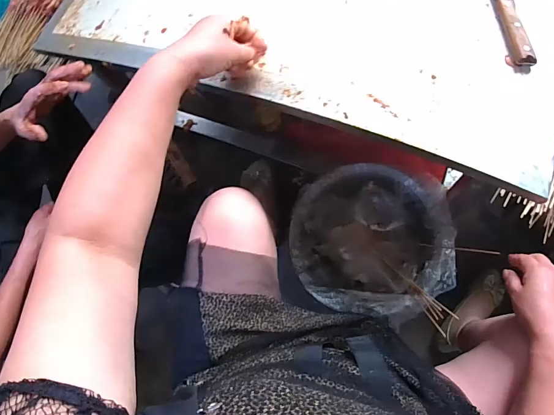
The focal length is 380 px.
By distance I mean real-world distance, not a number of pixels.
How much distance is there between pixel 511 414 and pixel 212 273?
0.417m

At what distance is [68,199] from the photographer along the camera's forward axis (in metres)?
0.280

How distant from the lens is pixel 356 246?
71.2cm

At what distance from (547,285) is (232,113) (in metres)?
0.899

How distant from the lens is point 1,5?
114.7 cm

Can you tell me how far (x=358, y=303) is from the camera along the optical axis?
0.607m

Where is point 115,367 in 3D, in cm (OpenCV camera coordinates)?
(-11.0, 10.8, 22.2)

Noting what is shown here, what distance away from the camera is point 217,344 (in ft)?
1.487

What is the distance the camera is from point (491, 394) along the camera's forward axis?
0.383m

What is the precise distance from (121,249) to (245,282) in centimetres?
20.4

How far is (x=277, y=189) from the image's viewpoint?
3.093ft

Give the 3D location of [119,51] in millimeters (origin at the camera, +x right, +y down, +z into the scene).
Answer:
(-244, -237, 508)

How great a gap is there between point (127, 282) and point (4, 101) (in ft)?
1.877

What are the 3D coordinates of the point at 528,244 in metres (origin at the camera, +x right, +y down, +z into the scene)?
(0.658, 0.101, 0.825)

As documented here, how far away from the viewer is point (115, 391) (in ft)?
0.660

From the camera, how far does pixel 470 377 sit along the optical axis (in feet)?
1.375
